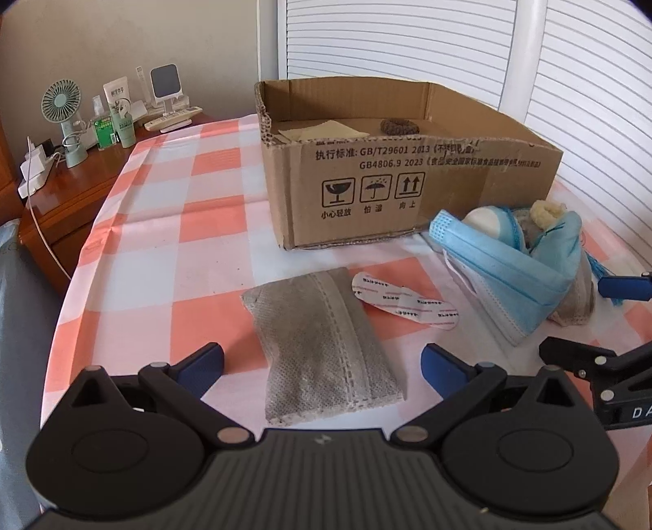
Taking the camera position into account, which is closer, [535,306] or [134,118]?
[535,306]

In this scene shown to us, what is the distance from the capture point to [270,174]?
162 mm

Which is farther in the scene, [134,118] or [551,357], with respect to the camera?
[134,118]

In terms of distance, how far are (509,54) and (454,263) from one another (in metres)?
0.43

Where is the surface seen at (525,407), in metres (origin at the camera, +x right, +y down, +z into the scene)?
(0.053, 0.035, 0.060)

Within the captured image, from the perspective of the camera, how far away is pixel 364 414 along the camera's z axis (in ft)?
0.43

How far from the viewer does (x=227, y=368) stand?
0.484 ft

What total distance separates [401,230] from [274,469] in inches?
7.55

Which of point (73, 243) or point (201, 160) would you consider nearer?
point (201, 160)

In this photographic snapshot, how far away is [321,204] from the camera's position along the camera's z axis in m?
0.18

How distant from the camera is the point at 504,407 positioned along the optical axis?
7.6 centimetres

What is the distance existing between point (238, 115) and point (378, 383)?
102.2cm

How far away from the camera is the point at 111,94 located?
1.360 feet

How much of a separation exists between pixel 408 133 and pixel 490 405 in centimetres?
32.0

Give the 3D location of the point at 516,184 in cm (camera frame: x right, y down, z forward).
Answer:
(15.9, -7.3, 20.2)

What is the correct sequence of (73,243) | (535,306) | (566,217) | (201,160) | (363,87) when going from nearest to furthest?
(535,306)
(566,217)
(201,160)
(363,87)
(73,243)

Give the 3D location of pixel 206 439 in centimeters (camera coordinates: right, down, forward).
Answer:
(-2.6, 3.8, 5.8)

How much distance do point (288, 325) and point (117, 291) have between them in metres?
0.13

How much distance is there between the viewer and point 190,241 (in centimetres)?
21.3

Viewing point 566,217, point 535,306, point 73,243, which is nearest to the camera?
point 535,306

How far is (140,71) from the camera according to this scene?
1.761 feet

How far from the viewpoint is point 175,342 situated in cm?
15.6

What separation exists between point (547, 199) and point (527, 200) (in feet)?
0.30
